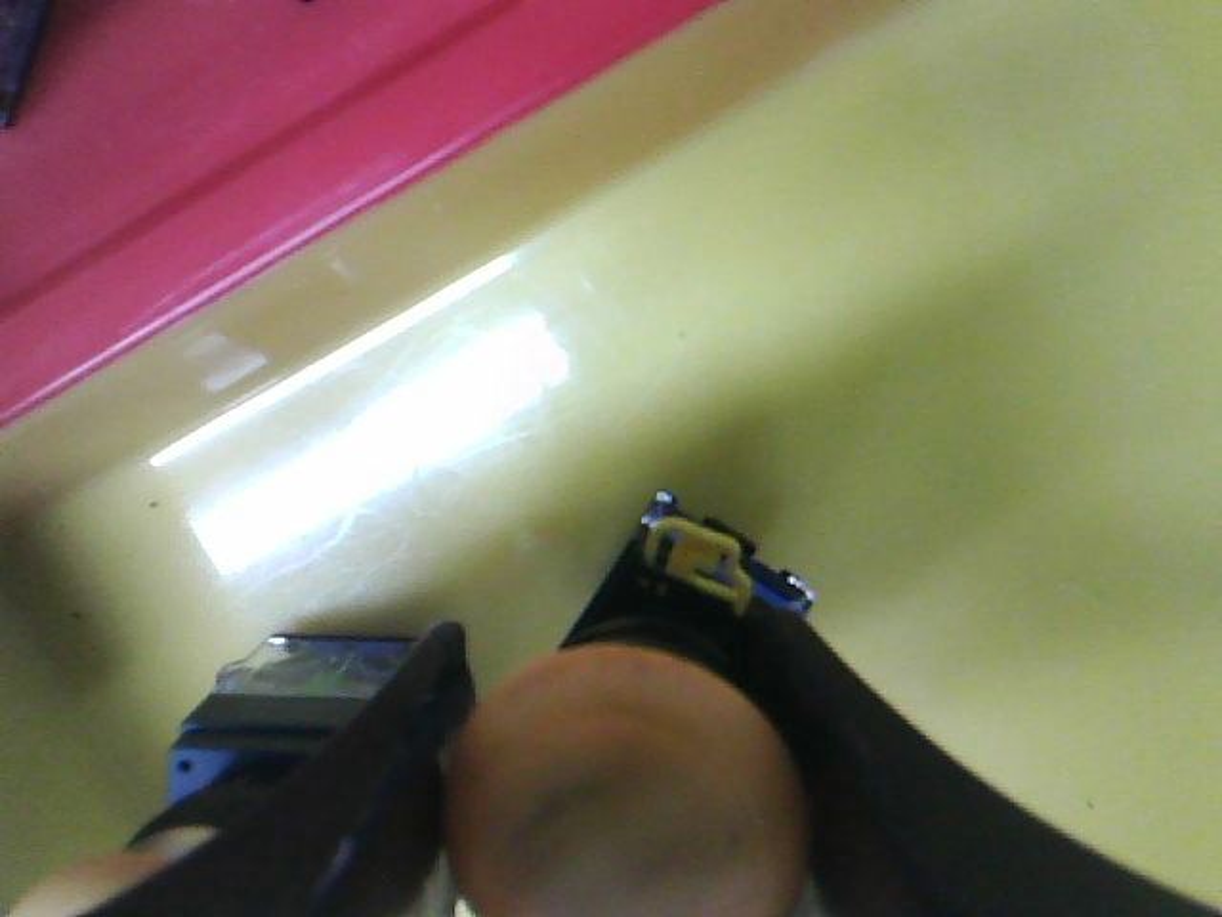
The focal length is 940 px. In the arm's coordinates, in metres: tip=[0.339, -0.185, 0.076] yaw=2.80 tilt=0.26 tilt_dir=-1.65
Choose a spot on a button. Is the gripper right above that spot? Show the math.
Button: at (631, 782)
Spot straight below the gripper: (628, 694)
Offset right in the picture: about 0.002 m
Offset up in the picture: about 0.006 m (measured parallel to the ground, though from here the point appears below the landing spot)
Picture right, in the arm's axes = (cos(yaw), sin(yaw)) = (cos(2.80), sin(2.80)) = (-0.942, 0.335)
Picture up, in the arm's axes = (-sin(yaw), cos(yaw)) = (-0.335, -0.942)
Move = offset right * picture right + offset up * picture up = 0.002 * (-0.942, 0.335) + 0.006 * (-0.335, -0.942) = (-0.004, -0.005) m
Goal = tip + move = (0.339, -0.185) + (-0.004, -0.005) = (0.335, -0.190) m
Distance to move = sqrt((-0.004)^2 + (-0.005)^2) = 0.006 m
Lined up (within 0.02 m)? 0.006 < 0.02, so yes
